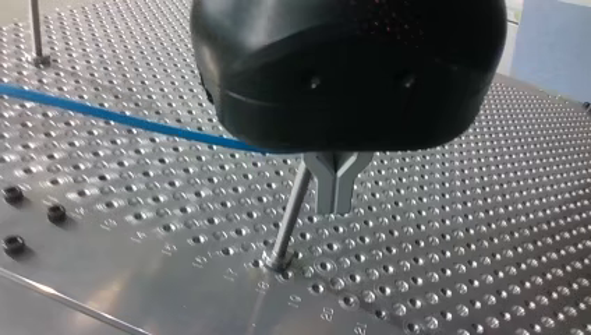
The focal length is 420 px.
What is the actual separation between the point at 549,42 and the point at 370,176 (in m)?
0.869

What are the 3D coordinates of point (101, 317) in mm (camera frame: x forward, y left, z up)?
(207, 97, -67)

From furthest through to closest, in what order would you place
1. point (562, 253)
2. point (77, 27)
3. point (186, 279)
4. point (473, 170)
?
point (77, 27), point (473, 170), point (562, 253), point (186, 279)

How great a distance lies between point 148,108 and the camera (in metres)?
0.372

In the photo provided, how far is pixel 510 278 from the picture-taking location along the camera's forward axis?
12.14 inches

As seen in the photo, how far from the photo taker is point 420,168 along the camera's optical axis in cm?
40.7

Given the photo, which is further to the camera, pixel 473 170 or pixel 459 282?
pixel 473 170

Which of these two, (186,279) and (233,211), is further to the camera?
(233,211)

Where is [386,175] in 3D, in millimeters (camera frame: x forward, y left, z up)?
(382, -78, 5)

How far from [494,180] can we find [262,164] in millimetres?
236

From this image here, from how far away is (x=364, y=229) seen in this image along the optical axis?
12.27 inches

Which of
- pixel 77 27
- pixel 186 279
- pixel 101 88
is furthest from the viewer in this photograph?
pixel 77 27

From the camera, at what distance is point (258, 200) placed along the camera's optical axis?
1.015ft

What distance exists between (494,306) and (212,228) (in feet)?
0.631

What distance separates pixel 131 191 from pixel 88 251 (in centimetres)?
5.7

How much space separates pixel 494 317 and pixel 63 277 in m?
0.256

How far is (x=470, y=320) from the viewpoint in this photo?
0.266 metres

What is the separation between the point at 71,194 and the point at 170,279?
9.1 cm

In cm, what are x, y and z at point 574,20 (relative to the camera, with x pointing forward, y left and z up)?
(96.1, -62.5, 36.4)

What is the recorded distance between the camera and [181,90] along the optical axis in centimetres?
41.5

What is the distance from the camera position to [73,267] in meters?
0.225

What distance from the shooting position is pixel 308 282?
0.258 meters
